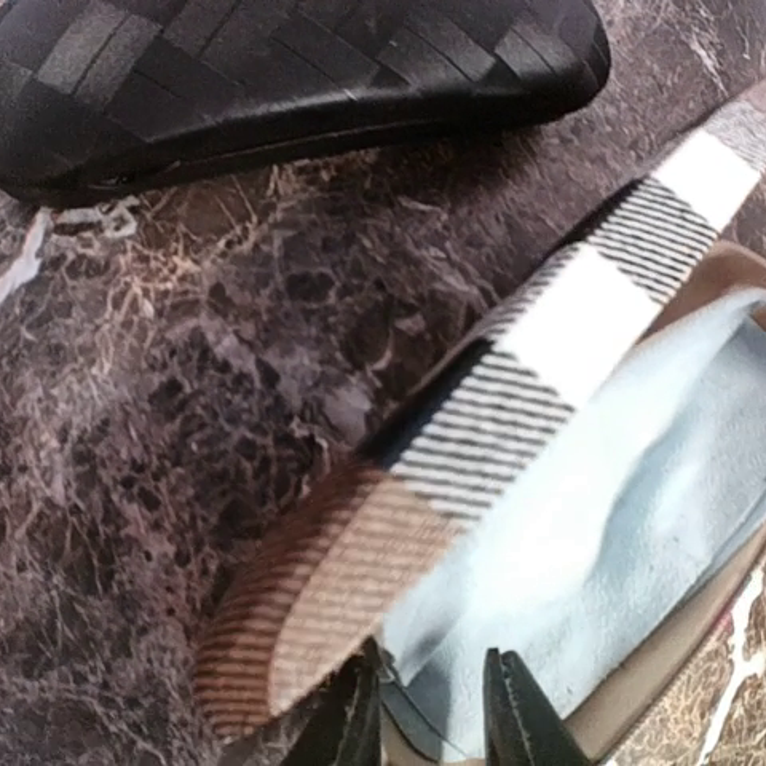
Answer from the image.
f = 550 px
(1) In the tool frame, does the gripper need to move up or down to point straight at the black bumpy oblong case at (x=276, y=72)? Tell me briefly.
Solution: It's up in the gripper's frame.
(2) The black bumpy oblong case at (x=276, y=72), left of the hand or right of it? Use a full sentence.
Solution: To reach the black bumpy oblong case at (x=276, y=72), the hand has to go left.
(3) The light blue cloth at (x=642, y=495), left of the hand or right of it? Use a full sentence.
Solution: To reach the light blue cloth at (x=642, y=495), the hand has to go right.
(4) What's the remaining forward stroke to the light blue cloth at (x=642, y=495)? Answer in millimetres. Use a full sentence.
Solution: Along where the gripper points, the separation between its tips and the light blue cloth at (x=642, y=495) is 33 mm.
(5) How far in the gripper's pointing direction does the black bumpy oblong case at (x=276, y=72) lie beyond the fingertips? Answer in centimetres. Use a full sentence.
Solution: The approach depth from the fingertips to the black bumpy oblong case at (x=276, y=72) is about 4.5 cm.
